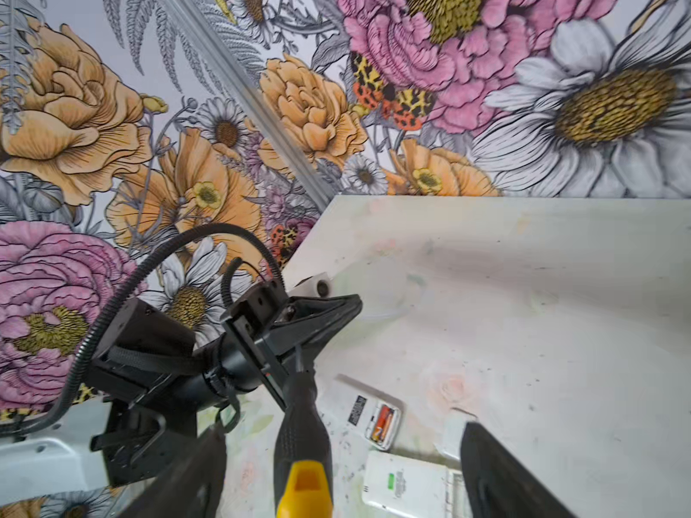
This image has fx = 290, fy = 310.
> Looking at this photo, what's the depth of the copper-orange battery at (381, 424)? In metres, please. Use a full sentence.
Relative to the camera, the copper-orange battery at (381, 424) sits at a depth of 0.39 metres.
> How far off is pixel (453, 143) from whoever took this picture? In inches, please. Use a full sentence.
Looking through the camera, pixel (453, 143) is about 20 inches away.
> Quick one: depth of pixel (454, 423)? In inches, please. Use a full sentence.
Along the camera's viewing axis, pixel (454, 423) is 14 inches out.
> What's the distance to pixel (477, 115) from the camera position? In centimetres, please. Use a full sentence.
The range from the camera to pixel (477, 115) is 44 centimetres.
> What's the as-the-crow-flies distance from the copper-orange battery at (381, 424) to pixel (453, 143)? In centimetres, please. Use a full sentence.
The direct distance between the copper-orange battery at (381, 424) and pixel (453, 143) works out to 43 centimetres.
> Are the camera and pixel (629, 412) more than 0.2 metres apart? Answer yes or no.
Yes
